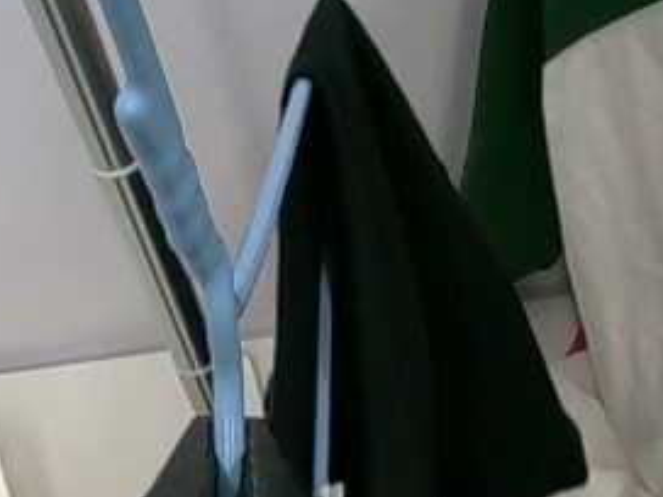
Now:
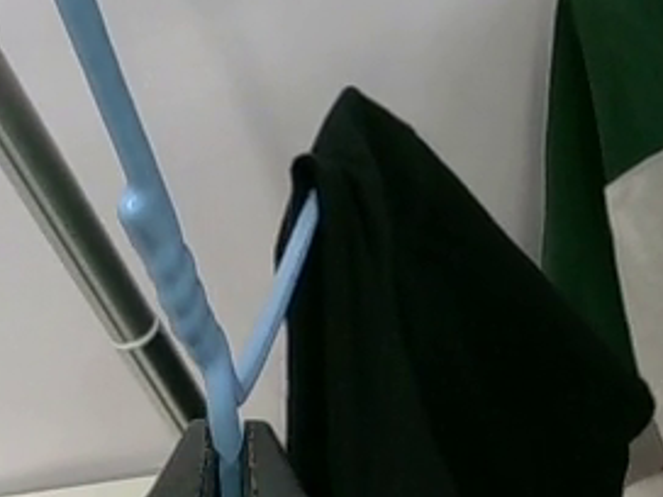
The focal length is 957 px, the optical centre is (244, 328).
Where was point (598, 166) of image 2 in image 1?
[538, 46]
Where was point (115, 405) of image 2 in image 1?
[24, 293]
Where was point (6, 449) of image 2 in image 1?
out of view
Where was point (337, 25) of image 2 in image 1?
out of view
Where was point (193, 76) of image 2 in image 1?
out of view
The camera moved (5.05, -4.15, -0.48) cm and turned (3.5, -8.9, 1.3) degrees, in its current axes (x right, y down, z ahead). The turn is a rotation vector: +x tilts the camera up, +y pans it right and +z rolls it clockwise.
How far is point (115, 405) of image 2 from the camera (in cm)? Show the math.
Match in image 1: (24, 293)
Lens distortion: small
Without the rotation = (24, 293) rotated by (-3.5, 8.9, -1.3) degrees = (176, 355)
Shift in x = 176 − 115 = 61 px
Pixels from centre = 176 − 244 = -68 px
Depth = (focal length × move right − pixels from centre × move ahead) ÷ shift = (957 × 5.05 − (-68) × (-0.48)) ÷ 61 = (4832.85 − 32.64) ÷ 61 = 4800.21 ÷ 61 = 78.7 cm
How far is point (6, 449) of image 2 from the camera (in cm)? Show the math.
Match in image 1: out of view, so can't triangulate
Depth ≈ 85.6 cm
